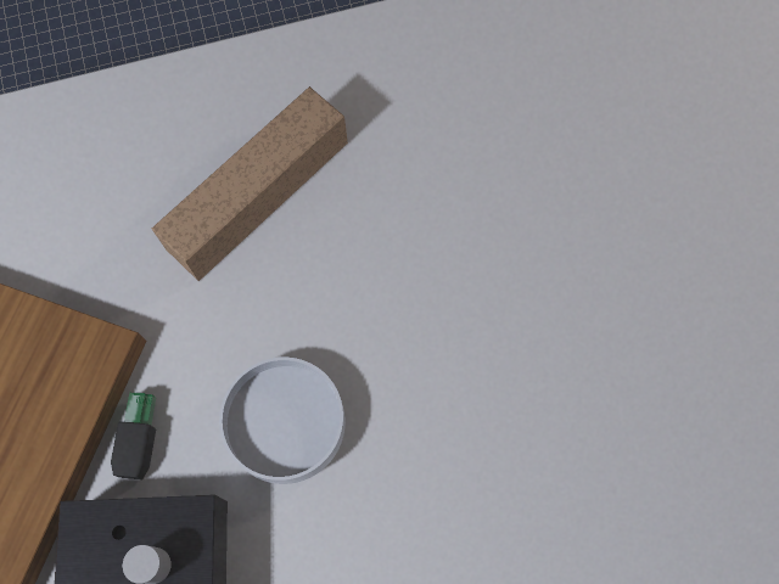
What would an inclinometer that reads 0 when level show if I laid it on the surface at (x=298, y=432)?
0 degrees
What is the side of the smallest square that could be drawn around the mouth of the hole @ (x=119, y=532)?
0.006 m
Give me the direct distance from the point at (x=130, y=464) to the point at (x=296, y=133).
0.182 m
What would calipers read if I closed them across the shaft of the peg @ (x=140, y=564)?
0.015 m
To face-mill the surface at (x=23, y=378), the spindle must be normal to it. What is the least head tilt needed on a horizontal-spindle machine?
90 degrees
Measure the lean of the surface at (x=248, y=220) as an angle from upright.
0 degrees
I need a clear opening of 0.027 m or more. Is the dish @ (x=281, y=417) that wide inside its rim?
yes
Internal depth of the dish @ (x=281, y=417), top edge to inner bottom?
0.012 m
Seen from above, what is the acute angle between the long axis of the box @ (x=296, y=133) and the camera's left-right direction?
46 degrees
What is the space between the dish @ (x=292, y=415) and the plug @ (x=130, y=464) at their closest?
0.034 m
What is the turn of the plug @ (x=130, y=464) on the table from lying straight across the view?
85 degrees
